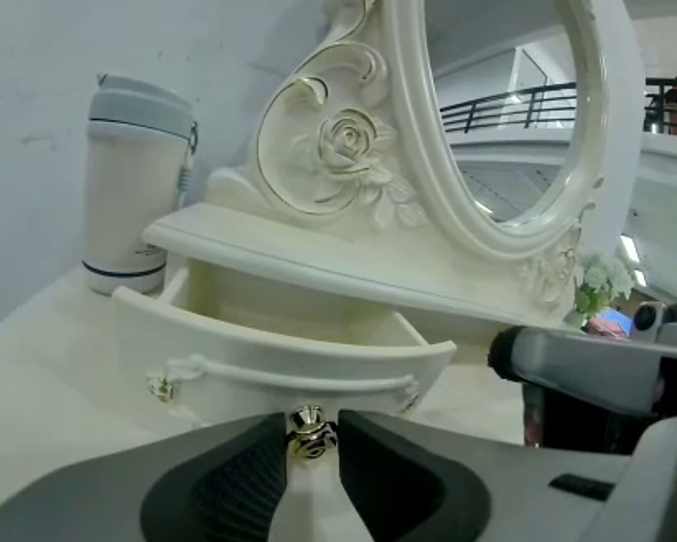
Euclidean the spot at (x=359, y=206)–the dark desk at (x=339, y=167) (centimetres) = not visible
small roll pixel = can't see any small roll
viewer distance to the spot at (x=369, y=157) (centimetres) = 25.7
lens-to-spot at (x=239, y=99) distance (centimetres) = 24.0
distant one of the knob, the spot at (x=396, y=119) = spot at (x=396, y=119)
